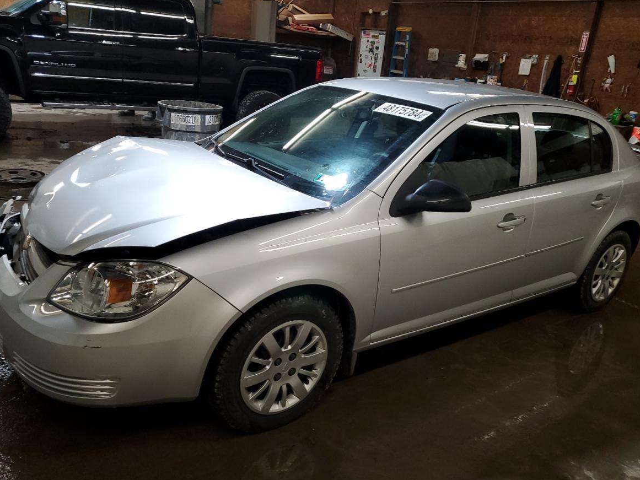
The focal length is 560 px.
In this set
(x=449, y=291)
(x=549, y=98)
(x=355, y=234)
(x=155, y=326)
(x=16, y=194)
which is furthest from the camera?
(x=16, y=194)

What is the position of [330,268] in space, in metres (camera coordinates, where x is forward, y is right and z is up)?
(2.28, 0.04, -0.11)

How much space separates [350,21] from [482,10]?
14.0 ft

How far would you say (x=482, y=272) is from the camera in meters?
2.89

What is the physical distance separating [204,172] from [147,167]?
0.27 m

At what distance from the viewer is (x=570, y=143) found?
10.9ft

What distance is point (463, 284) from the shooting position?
2.84 m

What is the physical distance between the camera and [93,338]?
1.90 metres

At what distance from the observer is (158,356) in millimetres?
1976

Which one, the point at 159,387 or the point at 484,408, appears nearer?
the point at 159,387

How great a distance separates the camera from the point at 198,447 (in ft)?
7.35

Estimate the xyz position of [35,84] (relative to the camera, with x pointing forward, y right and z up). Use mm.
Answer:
(6888, -3494, 1915)

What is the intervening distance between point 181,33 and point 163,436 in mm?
6485

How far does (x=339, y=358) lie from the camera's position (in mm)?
2485

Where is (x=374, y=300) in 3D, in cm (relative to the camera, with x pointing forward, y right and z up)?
(248, 24, -27)

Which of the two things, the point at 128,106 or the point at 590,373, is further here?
the point at 128,106

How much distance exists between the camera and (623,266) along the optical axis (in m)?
3.91

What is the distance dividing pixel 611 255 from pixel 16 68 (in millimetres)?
6612

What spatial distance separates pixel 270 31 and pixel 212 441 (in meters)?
11.8

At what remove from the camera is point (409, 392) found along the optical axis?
110 inches

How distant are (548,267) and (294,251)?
71.4 inches

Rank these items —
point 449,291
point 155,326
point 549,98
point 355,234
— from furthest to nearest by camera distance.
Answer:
point 549,98
point 449,291
point 355,234
point 155,326

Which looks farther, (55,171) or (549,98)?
(549,98)
